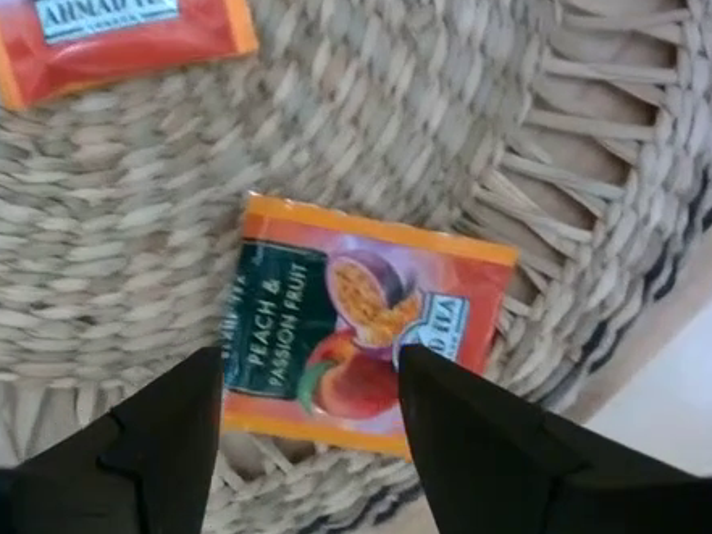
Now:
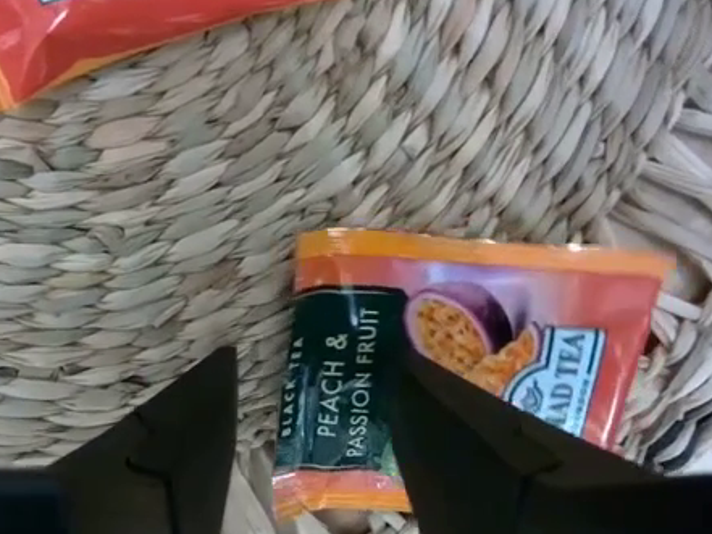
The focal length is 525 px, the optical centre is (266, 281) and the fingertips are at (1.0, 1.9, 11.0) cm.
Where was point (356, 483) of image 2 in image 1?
[276, 409]
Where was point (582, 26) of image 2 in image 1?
[422, 88]
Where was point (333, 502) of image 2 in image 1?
[256, 426]
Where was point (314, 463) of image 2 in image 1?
[243, 387]
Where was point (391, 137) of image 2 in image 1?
[283, 154]
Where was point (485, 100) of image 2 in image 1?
[351, 134]
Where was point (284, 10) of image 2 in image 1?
[210, 62]
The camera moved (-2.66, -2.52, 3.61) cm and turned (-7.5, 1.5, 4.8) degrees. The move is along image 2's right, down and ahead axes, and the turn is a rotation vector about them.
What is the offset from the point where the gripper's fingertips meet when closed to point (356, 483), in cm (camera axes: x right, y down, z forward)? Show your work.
Match in image 1: (276, 409)
Lens distortion: small
Without the rotation = (276, 409) rotated by (7.5, -1.5, -4.8) degrees = (270, 337)
Disparity in y = 337 - 483 = -146 px
Pixels from centre = 337 - 281 = 56 px
Depth = (focal length * move down - pixels from centre * move ahead) / disparity = (525 * (-2.52) - 56 * 3.61) / (-146) = (-1323 - 202.16) / (-146) = -1525.16 / (-146) = 10.4 cm
Right of the camera = (x - centre x) * depth / focal length = (356 - 266) * 10.4 / 525 = 1.8 cm
Down from the camera = (y - centre y) * depth / focal length = (483 - 281) * 10.4 / 525 = 4.0 cm
From the fingertips = (right, down, depth) - fingertips = (1.8, 4.0, 10.4) - (1.0, 1.9, 11.0) = (0.8, 2.1, -0.6) cm
Between the fingers? no
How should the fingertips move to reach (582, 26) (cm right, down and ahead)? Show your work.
Match in image 1: (422, 88)
Lens distortion: small
Without the rotation = (422, 88) rotated by (7.5, -1.5, -4.8) degrees = (396, -5)
Disparity in x = 396 - 582 = -186 px
Pixels from centre = 396 - 266 = 130 px
Depth = (focal length * move right - pixels from centre * move ahead) / disparity = (525 * (-2.66) - 130 * 3.61) / (-186) = (-1396.5 - 469.3) / (-186) = -1865.8 / (-186) = 10.0 cm
Right of the camera ~ 6.1 cm
Down from the camera ~ -5.0 cm
From the fingertips = (right, down, depth) - fingertips = (6.1, -5.0, 10.0) - (1.0, 1.9, 11.0) = (5.1, -6.9, -1.0) cm
Between the fingers? no
